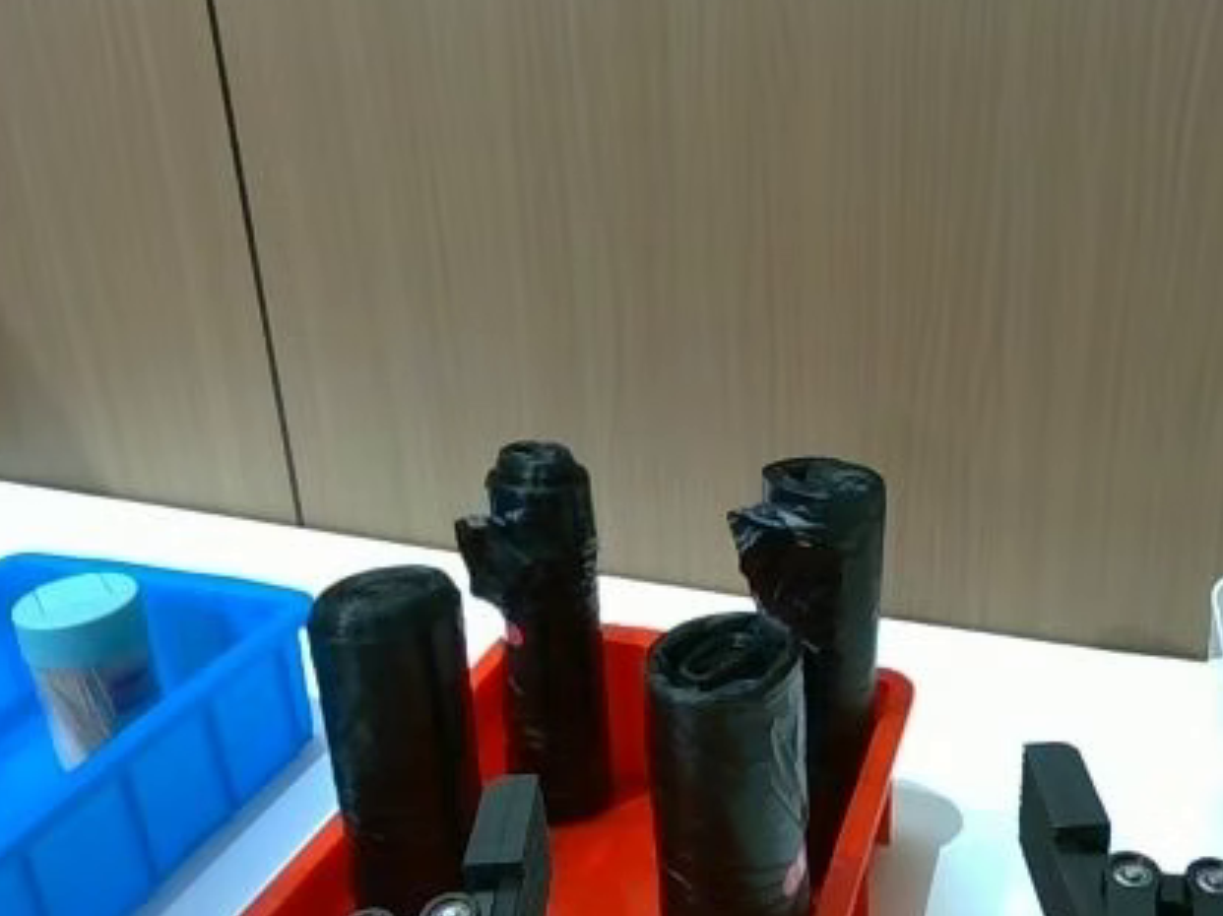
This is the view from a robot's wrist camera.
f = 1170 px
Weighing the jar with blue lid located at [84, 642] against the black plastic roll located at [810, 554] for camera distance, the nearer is the black plastic roll.
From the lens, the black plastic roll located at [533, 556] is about 44.3 cm away.
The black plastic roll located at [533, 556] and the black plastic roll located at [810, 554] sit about 10.9 cm from each other.
